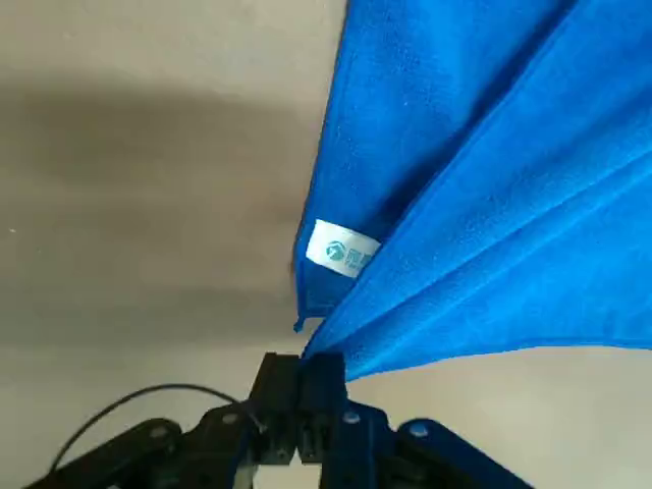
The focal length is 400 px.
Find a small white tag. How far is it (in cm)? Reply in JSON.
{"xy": [344, 249], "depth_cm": 19.1}
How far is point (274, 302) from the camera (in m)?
0.202
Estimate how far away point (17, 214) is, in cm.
15.6
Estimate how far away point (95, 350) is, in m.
0.192
